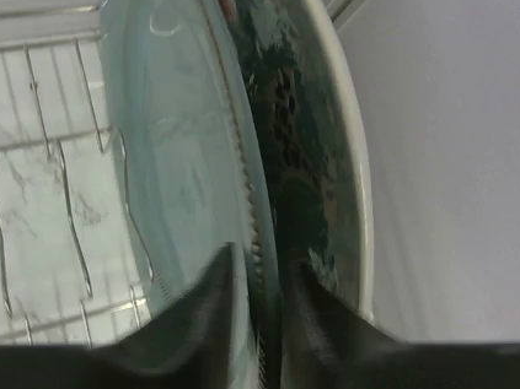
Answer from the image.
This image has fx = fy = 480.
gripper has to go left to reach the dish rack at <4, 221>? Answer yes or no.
Yes

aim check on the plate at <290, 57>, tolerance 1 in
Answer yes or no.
No

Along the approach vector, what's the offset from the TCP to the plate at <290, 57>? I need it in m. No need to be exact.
0.03 m

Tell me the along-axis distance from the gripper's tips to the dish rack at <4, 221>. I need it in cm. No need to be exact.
10 cm

